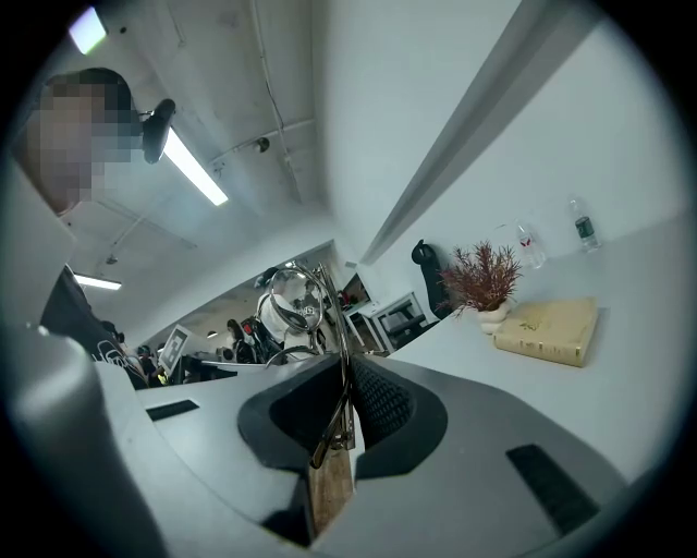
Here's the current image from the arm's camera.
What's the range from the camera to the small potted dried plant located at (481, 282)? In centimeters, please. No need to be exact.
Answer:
35 cm
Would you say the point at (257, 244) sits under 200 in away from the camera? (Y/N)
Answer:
Y
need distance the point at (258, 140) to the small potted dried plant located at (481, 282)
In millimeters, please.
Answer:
2265 mm
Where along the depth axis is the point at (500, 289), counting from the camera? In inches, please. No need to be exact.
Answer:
13 in
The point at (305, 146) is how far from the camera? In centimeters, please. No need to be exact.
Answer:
186 cm
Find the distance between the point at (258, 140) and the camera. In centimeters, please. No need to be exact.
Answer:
137 cm
